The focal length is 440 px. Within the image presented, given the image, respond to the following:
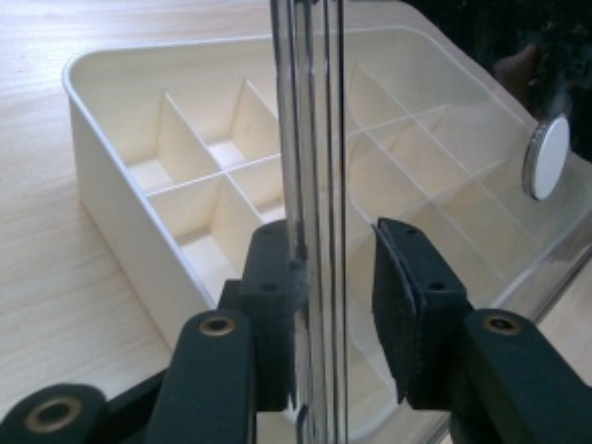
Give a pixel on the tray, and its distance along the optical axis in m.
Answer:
(116,218), 0.196 m

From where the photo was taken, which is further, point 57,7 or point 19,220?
point 57,7

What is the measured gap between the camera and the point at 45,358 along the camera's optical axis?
0.610 ft

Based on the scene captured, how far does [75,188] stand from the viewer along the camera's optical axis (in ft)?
0.79

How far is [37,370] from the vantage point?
18.2 centimetres

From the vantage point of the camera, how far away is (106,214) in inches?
8.19

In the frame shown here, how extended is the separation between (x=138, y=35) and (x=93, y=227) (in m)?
0.19

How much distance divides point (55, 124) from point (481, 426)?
0.27m

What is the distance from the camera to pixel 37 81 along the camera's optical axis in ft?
0.90

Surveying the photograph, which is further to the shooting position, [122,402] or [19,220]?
[19,220]

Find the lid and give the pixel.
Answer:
(310, 107)

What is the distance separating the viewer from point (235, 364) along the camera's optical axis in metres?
0.06

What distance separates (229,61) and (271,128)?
0.05m

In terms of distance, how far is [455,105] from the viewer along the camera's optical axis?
16.7 centimetres

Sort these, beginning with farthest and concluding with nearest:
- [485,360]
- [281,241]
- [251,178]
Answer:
[251,178] > [281,241] > [485,360]

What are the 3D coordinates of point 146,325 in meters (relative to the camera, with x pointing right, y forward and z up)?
(-0.073, 0.211, -0.051)

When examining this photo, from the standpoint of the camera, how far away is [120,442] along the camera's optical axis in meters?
0.06

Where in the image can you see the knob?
[546, 158]

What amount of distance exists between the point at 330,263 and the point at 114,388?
0.491 ft

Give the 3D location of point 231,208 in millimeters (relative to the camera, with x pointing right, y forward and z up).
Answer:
(-34, 228, 7)
